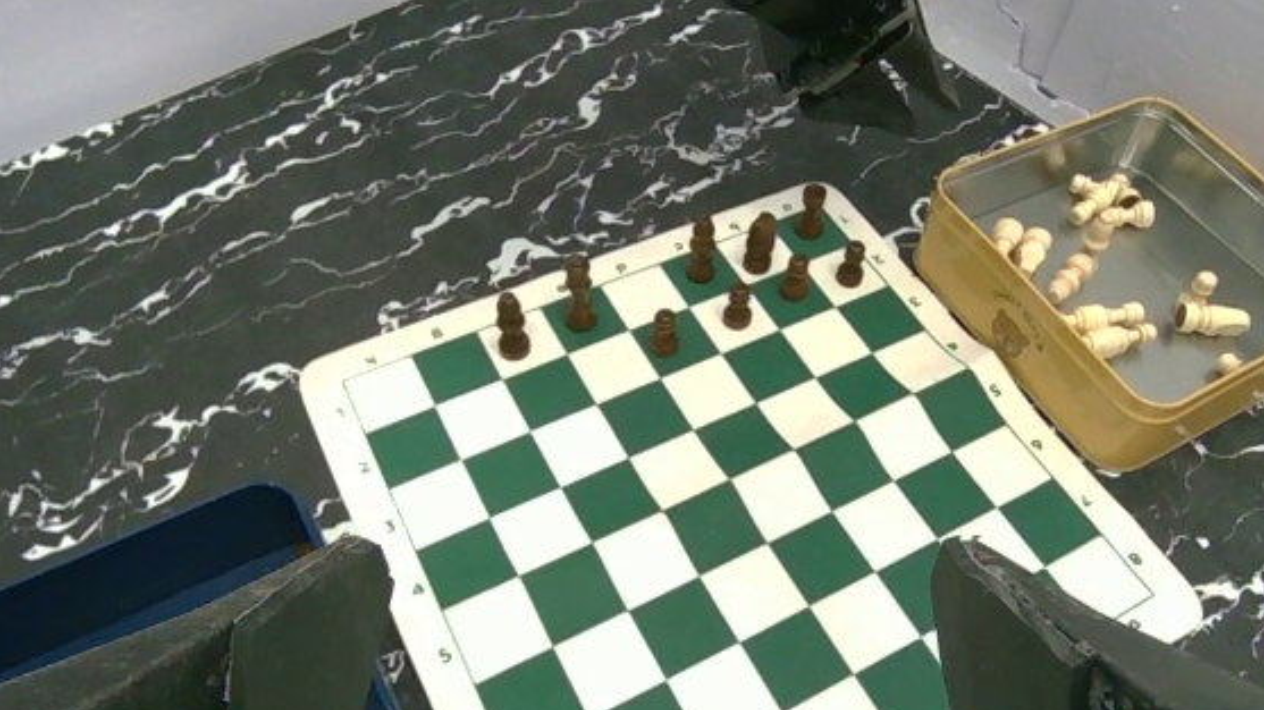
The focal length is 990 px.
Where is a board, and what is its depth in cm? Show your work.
Location: (659, 522)
Endpoints: (425, 686), (1044, 424)
Apparent size = √((1044 − 425)² + (686 − 424)²) = 672 px
Real size ≈ 33.1 cm
Distance from the camera = focal length × real size ÷ apparent size = 990 × 33.1 ÷ 672 = 48.8 cm
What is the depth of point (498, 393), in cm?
51.0
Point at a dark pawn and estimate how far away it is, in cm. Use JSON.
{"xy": [854, 250], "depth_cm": 54.5}
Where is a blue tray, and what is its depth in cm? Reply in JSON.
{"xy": [171, 568], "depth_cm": 42.2}
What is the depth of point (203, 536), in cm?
41.5
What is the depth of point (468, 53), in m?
0.670
